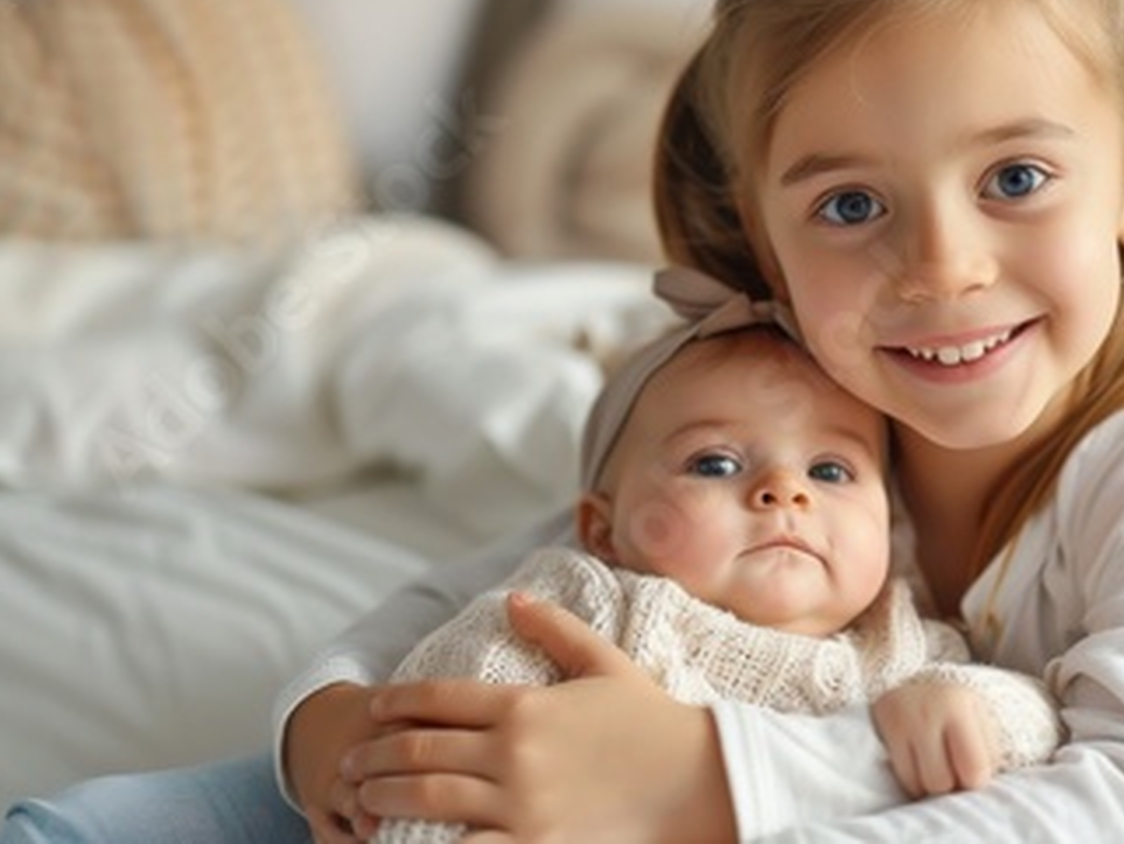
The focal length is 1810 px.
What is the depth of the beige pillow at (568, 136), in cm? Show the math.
Edge pixels: (582, 11), (582, 259)
True size ≈ 30.9 cm
Apparent size = 259 - 11 = 248 px
Depth = focal length × true size / apparent size = 1810 × 30.9 / 248 = 225.5 cm
